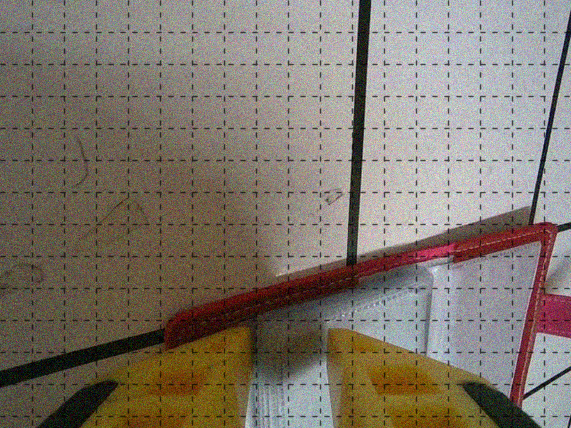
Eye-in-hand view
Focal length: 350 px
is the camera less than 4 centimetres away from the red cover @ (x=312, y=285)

nope

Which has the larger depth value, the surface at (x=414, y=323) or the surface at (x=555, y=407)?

surface at (x=555, y=407)

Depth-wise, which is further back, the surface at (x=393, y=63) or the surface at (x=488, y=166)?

surface at (x=488, y=166)

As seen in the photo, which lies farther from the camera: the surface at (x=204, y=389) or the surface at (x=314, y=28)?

surface at (x=314, y=28)

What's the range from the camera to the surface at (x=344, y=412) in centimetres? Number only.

6.8

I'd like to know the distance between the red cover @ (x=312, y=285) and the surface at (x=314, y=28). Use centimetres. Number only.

6.8

